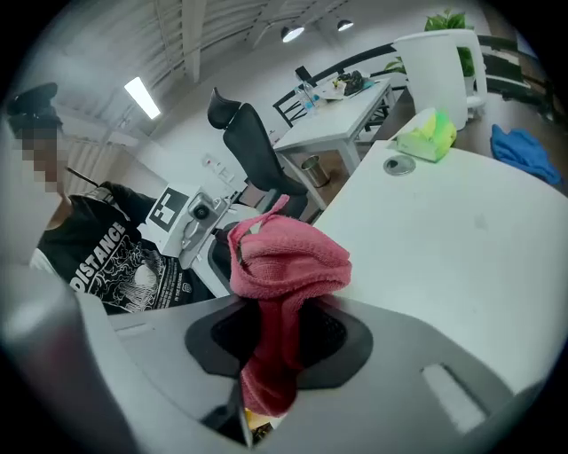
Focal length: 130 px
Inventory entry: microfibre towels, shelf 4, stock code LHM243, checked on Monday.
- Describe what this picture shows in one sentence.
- A gripper holds a pinkish-red cloth beside a white table in a bright room, with a person in a black printed shirt standing to the left.
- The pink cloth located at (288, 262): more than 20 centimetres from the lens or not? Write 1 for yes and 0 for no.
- 0
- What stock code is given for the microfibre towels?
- The stock code is LHM243.
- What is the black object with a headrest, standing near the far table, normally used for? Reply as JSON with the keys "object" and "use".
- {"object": "office chair", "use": "sitting on, usually at a desk"}
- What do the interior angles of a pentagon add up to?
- The interior angles of a pentagon add up to 540 degrees.
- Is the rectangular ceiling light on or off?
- The rectangular ceiling light is on.
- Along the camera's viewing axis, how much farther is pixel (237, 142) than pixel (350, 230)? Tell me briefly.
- Roughly 51.0 centimetres farther from the camera.
